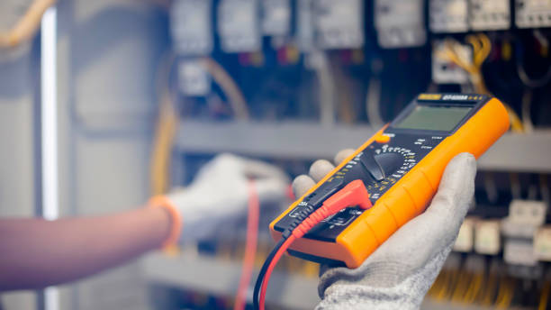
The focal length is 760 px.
(1) How far does the camera sit from the spot at (x=319, y=4)? Answer in a sentence.
Solution: It's roughly 85.2 cm from the lens.
(2) Camera distance of the digital multimeter? Answer in a sentence.
Solution: Its depth is about 57.9 cm.
(3) If you stretched a string from the digital multimeter at (x=394, y=175) straight to the spot at (x=539, y=117), how long would it be? Tell me briefly.
Solution: Approximately 33.5 cm.
(4) Give me the direct distance from the spot at (x=474, y=22) to the rotary selector dial at (x=390, y=168). Tell me briefly.
Solution: About 25.9 cm apart.
(5) Which is further off, the rotary selector dial or the spot at (x=539, y=117)? Tell me briefly.
Solution: Looks like the spot at (x=539, y=117).
(6) From the camera, how far is the spot at (x=474, y=22)? Tell me briefly.
Solution: Approximately 77.0 cm.
(7) Let me know the depth of the spot at (x=24, y=260). Answer in a sentence.
Solution: The spot at (x=24, y=260) sits about 73.8 cm away.
